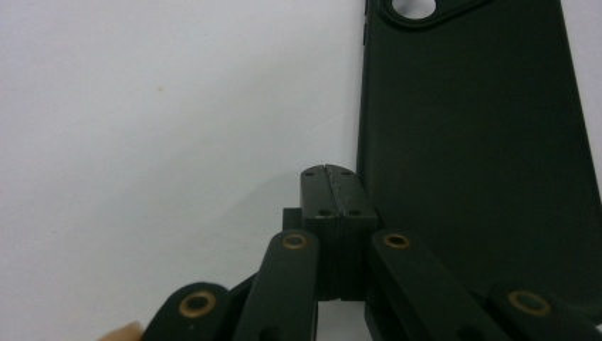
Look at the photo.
In this image, the depth of the surface at (392, 174) is roughly 10.3 cm.
Measured from the camera, the surface at (26, 269) is 11.0 cm away.
Taking depth into account, the surface at (186, 240) and the surface at (105, 24) are 11.9 cm apart.
In the real scene, the surface at (75, 232) and the surface at (423, 115) are separated by 13.5 cm, point to point.
From where the picture was taken, the surface at (105, 24) is about 15.1 cm away.
The surface at (75, 232) lies at roughly 11.4 cm from the camera.
The depth at the surface at (254, 100) is 13.1 cm.
From the viewpoint of this photo, the surface at (186, 240) is 11.1 cm away.
